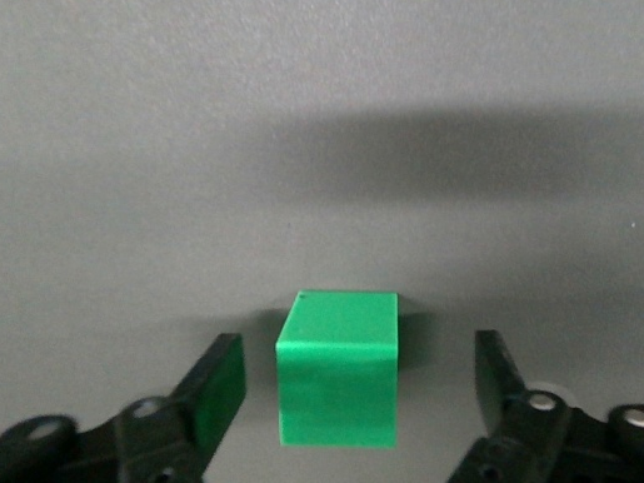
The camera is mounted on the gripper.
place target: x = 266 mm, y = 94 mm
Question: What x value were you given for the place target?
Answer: The x value for the place target is 266 mm.

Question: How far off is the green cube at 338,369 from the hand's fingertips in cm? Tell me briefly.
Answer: roughly 2.6 centimeters

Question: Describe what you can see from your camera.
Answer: A plain green block sits on a smooth grey surface. The two black fingers of my gripper are open on either side of it, and soft shadows fall across the surface.

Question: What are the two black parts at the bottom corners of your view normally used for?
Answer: Gripping and holding objects

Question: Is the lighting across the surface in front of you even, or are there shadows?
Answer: There are soft, dark shadows on the surface, so the lighting isn't even.

